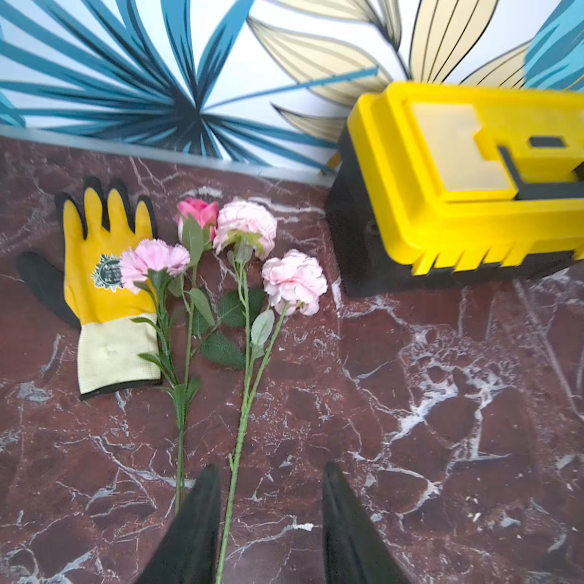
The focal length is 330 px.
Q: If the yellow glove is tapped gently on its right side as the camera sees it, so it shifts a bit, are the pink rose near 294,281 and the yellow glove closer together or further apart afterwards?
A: Further apart
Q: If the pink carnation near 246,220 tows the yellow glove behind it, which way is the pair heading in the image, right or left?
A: Right
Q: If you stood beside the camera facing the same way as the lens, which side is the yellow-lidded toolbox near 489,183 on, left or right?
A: Right
